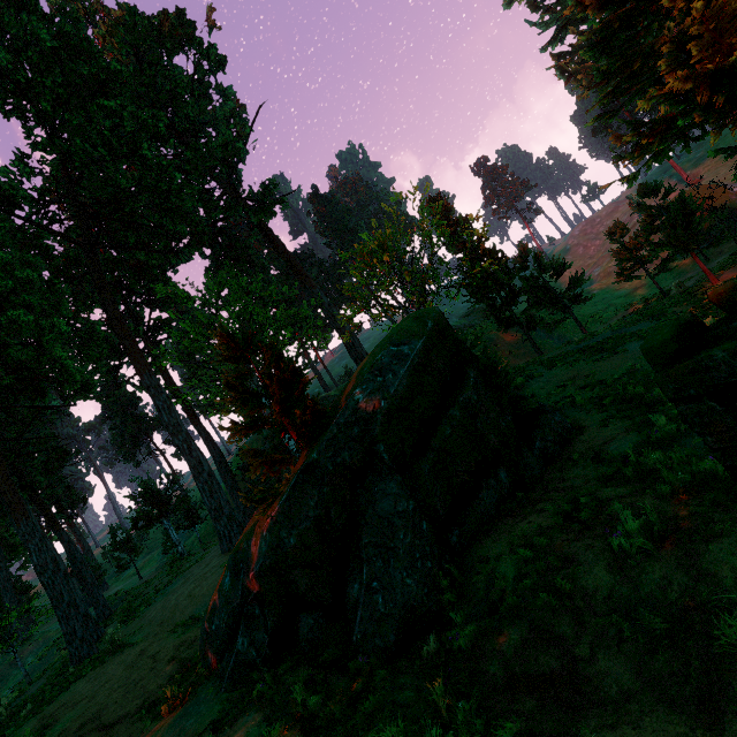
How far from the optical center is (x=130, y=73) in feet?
85.7

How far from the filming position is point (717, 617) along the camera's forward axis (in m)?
3.24

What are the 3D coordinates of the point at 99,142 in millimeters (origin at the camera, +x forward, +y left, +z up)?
(23094, 16851, 14181)

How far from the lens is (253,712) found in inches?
208

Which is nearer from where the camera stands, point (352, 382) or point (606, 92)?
point (352, 382)

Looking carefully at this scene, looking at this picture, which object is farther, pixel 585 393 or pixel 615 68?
pixel 615 68

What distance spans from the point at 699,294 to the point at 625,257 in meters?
8.13

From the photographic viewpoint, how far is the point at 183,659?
9.11 m

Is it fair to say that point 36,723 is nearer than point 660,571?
No

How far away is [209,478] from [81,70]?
84.6 ft

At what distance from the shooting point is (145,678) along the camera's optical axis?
905 centimetres

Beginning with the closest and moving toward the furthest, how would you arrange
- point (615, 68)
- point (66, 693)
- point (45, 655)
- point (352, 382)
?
point (352, 382) < point (66, 693) < point (615, 68) < point (45, 655)

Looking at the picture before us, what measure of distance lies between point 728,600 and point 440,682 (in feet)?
9.49

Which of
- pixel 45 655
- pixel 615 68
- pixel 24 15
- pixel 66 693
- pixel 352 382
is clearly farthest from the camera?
pixel 45 655

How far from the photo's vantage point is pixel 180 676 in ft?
27.0

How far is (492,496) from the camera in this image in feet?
22.9

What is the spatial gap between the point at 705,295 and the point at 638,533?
61.2 feet

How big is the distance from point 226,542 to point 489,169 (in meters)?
75.4

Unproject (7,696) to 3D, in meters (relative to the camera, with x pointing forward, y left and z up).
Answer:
(23.20, 22.73, -20.63)

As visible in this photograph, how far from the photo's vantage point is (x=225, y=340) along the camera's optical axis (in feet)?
28.9

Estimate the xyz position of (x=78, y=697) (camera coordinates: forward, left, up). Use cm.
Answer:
(1012, 795, -903)

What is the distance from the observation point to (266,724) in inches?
190

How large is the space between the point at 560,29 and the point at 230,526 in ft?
231
